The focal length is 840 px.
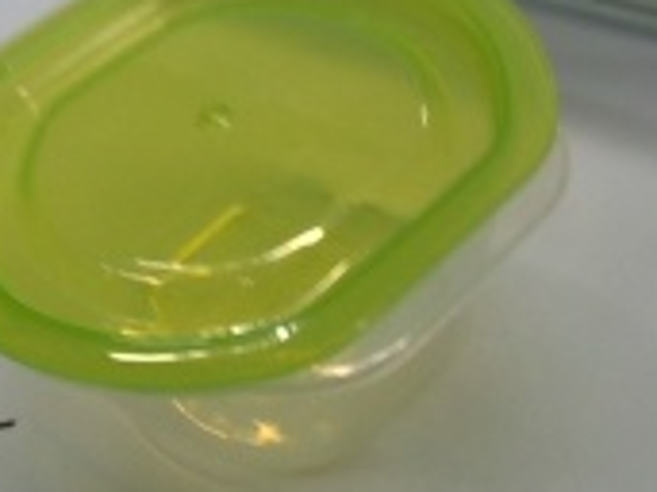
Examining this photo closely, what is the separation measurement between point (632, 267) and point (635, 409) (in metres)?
0.034

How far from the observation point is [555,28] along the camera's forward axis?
23.2cm

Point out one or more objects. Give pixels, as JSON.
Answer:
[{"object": "tub", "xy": [251, 174]}]

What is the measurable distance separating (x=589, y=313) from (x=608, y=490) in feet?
0.124

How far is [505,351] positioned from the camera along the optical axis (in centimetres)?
17.1

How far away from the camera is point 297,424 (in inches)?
6.64

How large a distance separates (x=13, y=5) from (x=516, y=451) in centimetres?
23.7

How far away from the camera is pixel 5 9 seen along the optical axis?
0.963 feet

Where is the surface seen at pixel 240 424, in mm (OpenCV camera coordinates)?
(-18, 37, 171)

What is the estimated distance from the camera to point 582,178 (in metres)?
0.197

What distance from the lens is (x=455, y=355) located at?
17.3 centimetres

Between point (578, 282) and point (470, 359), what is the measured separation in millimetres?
29

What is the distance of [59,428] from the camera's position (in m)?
0.178

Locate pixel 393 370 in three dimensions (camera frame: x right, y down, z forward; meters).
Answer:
(0.013, 0.026, 0.173)

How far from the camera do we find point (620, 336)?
0.169 meters
